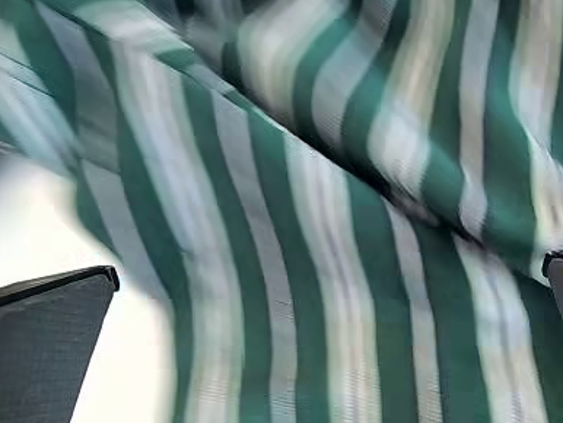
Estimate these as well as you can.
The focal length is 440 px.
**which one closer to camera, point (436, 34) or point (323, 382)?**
Point (323, 382)

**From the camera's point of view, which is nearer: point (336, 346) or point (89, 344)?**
Point (89, 344)

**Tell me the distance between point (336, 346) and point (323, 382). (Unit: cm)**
Approximately 1.1cm

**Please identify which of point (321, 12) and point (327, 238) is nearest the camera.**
Point (327, 238)

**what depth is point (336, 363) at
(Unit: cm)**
Approximately 12.4cm

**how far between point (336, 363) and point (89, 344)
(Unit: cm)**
Approximately 6.8cm

